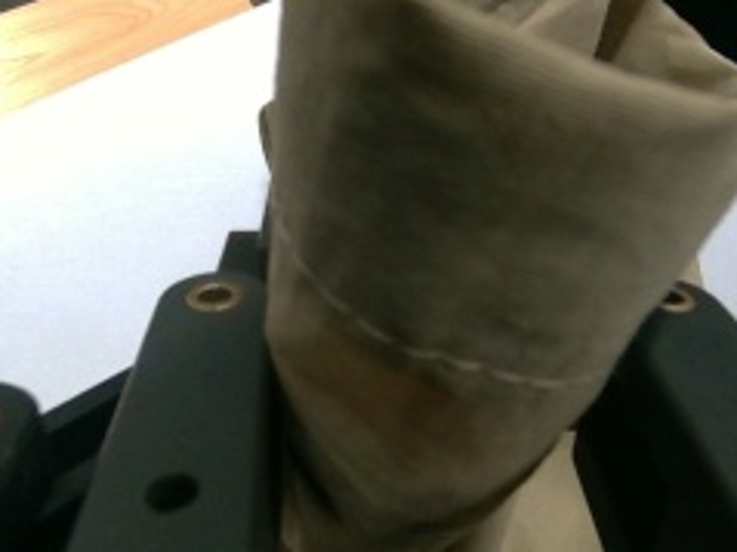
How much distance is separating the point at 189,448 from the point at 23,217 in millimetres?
299

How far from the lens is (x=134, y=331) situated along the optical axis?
0.297 m

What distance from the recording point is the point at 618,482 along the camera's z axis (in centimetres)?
7.9

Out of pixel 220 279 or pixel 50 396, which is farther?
pixel 50 396

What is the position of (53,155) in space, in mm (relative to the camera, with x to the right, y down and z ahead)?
(-162, -62, 339)

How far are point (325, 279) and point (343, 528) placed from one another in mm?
36

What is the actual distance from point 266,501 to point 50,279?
0.918 ft

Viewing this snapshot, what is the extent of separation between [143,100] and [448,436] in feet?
1.169

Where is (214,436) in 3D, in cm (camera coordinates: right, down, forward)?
(-1.4, 1.5, 6.1)

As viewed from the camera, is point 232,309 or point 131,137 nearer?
point 232,309

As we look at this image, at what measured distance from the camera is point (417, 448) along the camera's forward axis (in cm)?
6.8

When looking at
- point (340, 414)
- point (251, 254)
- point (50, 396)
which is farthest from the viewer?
point (50, 396)

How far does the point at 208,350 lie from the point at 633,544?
52mm

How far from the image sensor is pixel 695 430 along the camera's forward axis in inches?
2.49

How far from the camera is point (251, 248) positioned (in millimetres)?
103

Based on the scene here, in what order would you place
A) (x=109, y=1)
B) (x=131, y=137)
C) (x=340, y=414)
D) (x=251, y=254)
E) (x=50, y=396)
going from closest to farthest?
(x=340, y=414) → (x=251, y=254) → (x=50, y=396) → (x=131, y=137) → (x=109, y=1)

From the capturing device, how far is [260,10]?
1.451ft

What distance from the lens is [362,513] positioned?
7.7 cm

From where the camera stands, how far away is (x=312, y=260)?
61mm

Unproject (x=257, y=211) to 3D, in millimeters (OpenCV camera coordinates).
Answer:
(-58, -34, 351)

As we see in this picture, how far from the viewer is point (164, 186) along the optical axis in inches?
13.59

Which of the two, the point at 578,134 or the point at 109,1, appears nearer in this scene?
the point at 578,134

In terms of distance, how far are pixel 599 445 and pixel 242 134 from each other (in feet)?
1.069
